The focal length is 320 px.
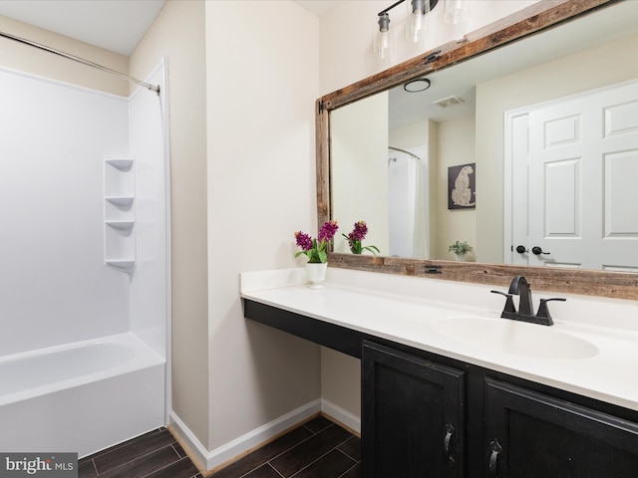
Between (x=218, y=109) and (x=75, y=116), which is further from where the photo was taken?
(x=75, y=116)

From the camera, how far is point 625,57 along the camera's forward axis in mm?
1068

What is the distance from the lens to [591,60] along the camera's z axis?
113 cm

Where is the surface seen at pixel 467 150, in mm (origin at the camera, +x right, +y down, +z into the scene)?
(661, -394, 1444)

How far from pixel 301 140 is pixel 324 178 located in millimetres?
273

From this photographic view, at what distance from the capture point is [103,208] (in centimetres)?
254

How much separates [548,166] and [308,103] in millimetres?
1384

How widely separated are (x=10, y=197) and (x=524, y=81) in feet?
9.94

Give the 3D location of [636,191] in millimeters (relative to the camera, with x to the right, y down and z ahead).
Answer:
(1044, -156, 1062)

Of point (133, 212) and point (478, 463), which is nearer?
point (478, 463)

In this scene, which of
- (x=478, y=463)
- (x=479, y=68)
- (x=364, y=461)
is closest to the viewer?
(x=478, y=463)

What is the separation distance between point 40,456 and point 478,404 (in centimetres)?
199

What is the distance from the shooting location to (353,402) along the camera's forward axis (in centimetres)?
192

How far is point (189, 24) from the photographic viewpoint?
5.63ft

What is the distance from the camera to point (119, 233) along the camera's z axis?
259 centimetres

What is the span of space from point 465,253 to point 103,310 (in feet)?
8.73

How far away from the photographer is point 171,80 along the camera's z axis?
1.91m

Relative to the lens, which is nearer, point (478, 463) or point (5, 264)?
point (478, 463)

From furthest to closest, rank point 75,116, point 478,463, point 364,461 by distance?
point 75,116 → point 364,461 → point 478,463

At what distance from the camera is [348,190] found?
199 centimetres

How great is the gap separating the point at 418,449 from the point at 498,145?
1.19 metres

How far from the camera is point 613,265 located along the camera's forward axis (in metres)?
1.10

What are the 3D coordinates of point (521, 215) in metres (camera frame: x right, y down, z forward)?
(0.82, -0.09, 1.30)
